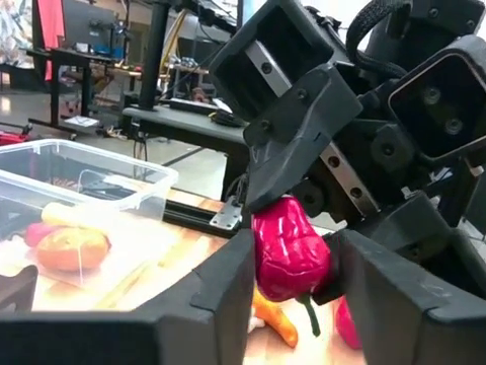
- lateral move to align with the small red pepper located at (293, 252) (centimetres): left 0.3
